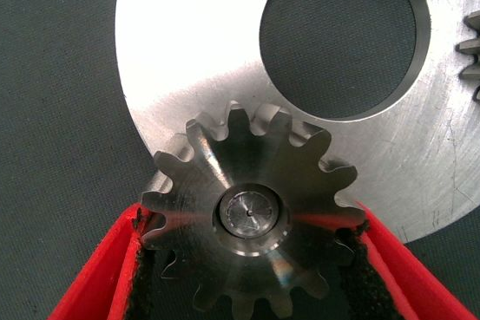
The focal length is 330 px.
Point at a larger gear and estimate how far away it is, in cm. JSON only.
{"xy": [255, 213], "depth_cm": 7.6}
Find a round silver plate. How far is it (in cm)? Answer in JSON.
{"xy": [193, 30], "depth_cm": 10.0}
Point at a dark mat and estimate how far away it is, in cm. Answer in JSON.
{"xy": [20, 90], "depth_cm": 10.9}
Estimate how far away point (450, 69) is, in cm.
10.1
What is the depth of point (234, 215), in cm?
7.6
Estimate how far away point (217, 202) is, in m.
0.07
